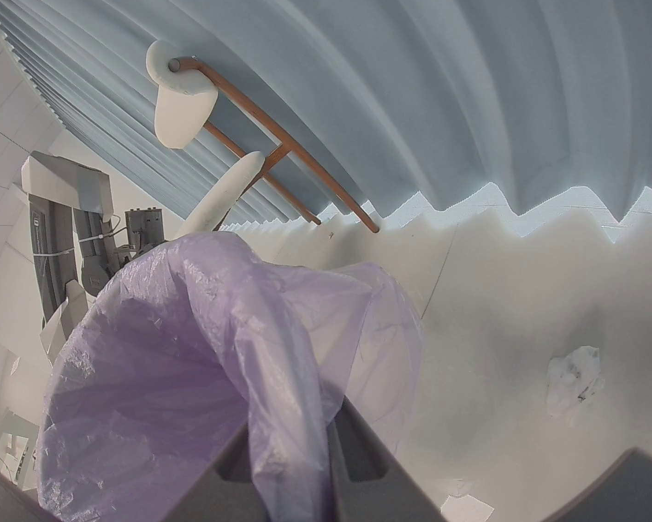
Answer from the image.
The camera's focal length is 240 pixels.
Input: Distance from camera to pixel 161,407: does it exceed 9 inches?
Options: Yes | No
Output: No
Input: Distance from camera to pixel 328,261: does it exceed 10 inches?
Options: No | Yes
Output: Yes
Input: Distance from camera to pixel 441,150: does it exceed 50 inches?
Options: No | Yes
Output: No
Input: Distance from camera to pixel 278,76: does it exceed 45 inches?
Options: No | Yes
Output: No
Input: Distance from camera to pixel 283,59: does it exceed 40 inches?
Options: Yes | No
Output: No
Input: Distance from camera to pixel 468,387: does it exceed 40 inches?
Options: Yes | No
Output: No
